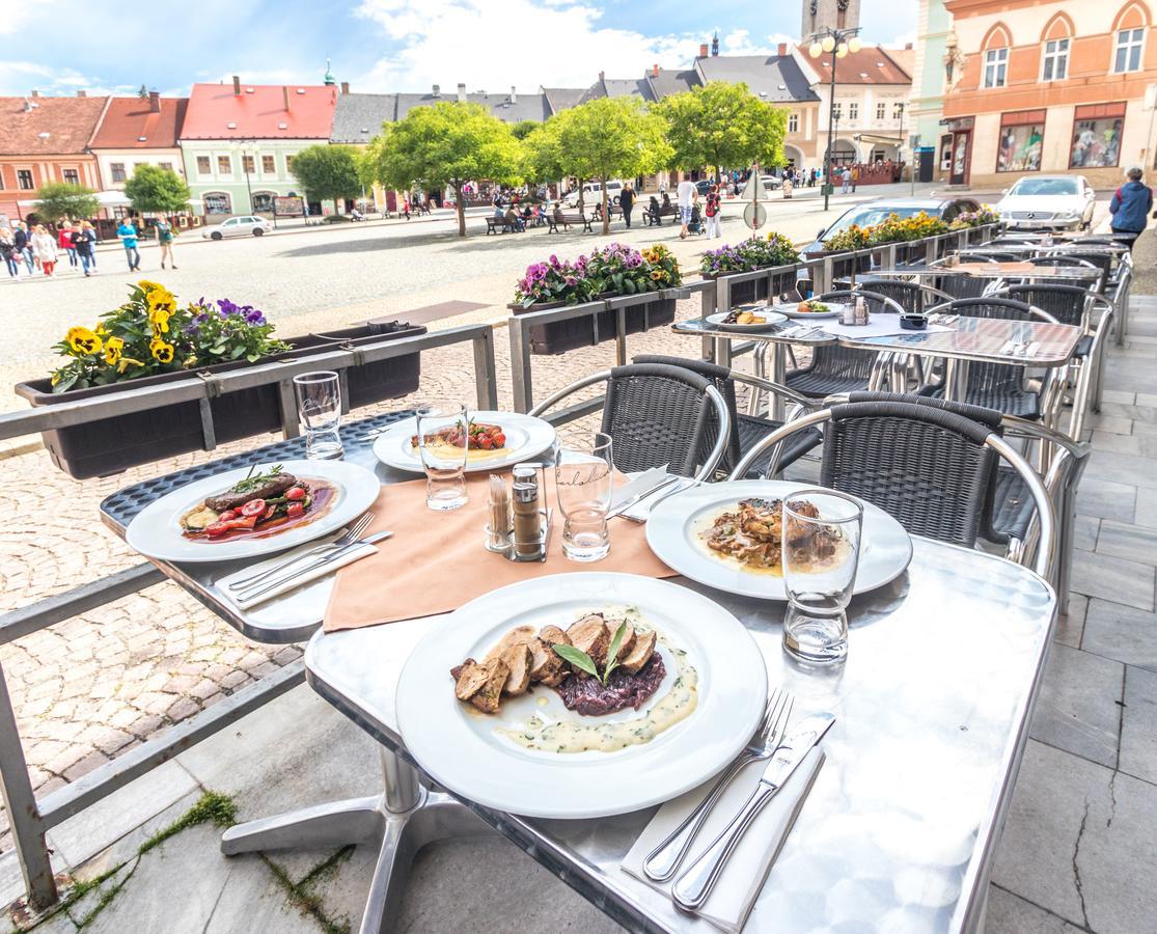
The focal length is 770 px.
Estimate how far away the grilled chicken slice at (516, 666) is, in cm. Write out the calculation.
Edges: (519, 642), (517, 695)
Physical size across the line of sight ≈ 6.9 cm
Apparent size = √((519 − 517)² + (695 − 642)²) = 53 px
Distance = focal length × physical size / apparent size = 770 × 6.9 / 53 = 100.2 cm
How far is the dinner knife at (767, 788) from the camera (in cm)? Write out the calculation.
Edges: (825, 714), (677, 909)
Physical size across the line of sight ≈ 25.4 cm
Apparent size = √((825 − 677)² + (909 − 714)²) = 245 px
Distance = focal length × physical size / apparent size = 770 × 25.4 / 245 = 79.8 cm
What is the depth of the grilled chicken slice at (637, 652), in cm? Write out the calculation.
Edges: (652, 630), (629, 671)
Physical size across the line of sight ≈ 6.2 cm
Apparent size = √((652 − 629)² + (671 − 630)²) = 47 px
Distance = focal length × physical size / apparent size = 770 × 6.2 / 47 = 101.6 cm
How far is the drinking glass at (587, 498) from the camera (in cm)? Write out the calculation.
Edges: (597, 435), (596, 561)
Physical size across the line of sight ≈ 23.2 cm
Apparent size = √((597 − 596)² + (561 − 435)²) = 126 px
Distance = focal length × physical size / apparent size = 770 × 23.2 / 126 = 141.8 cm
